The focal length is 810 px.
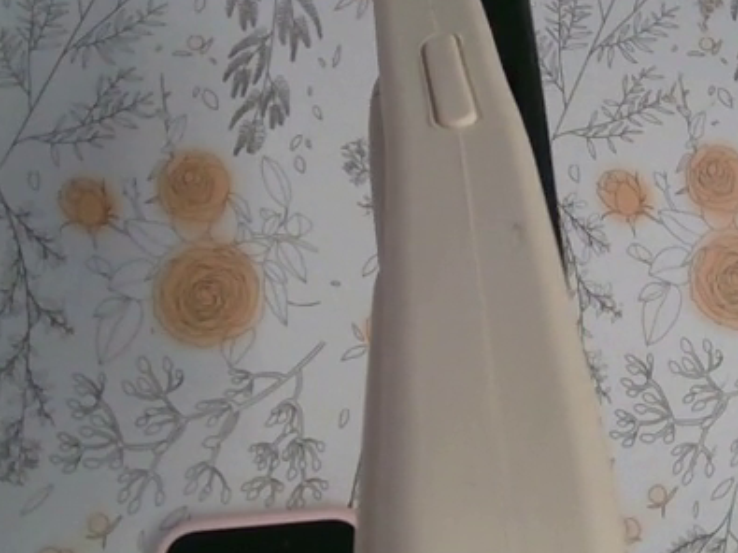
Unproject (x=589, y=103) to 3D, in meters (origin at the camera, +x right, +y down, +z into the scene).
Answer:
(0.088, -0.069, 0.311)

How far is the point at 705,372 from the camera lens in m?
0.298

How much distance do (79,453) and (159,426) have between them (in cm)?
2.9

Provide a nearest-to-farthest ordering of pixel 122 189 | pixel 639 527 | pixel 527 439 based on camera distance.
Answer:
pixel 527 439
pixel 639 527
pixel 122 189

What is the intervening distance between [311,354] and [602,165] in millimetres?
134

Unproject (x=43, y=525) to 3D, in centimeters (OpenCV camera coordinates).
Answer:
(-11.2, 8.7, 30.4)

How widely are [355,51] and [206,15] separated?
0.193 ft

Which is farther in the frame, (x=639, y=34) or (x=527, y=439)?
(x=639, y=34)

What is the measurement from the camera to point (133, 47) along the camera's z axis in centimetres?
32.1

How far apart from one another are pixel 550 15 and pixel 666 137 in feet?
0.221

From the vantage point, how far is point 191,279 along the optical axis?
0.311 metres

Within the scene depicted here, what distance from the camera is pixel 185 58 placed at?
32.0cm

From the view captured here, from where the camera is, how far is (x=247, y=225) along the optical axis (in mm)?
312

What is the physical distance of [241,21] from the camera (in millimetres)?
320

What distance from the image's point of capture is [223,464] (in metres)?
0.303

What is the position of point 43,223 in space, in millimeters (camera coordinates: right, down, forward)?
(-118, -20, 316)

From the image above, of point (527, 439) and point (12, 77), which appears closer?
point (527, 439)

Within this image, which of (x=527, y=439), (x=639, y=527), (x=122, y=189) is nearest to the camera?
(x=527, y=439)

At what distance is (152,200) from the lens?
1.032 ft

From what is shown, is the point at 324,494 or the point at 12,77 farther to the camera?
the point at 12,77

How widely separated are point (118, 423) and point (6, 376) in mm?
43

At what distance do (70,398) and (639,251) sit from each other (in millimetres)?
218

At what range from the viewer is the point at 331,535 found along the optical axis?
0.289 metres
